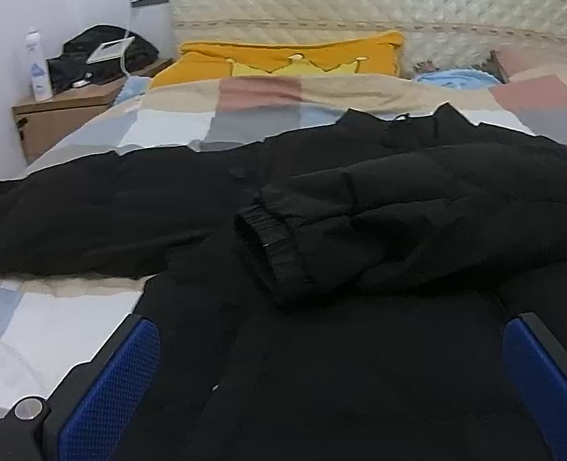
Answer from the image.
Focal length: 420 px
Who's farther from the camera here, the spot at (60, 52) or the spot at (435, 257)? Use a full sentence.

Out of the spot at (60, 52) and the spot at (435, 257), the one further from the camera is the spot at (60, 52).

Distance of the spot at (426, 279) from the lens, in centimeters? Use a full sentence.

The z-distance from the camera to the spot at (426, 279) is 31.6 cm.

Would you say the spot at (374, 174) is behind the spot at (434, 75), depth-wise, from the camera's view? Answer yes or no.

no

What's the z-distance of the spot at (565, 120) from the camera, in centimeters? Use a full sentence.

Along the camera's viewing axis, the spot at (565, 120) is 71.2 cm out.

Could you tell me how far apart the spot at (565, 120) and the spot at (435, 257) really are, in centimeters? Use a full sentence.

distance from the spot at (565, 120) to the spot at (435, 257) is roughly 66.0 cm

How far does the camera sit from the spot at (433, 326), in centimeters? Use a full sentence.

In camera coordinates, the spot at (433, 326) has a depth of 29.0 cm.

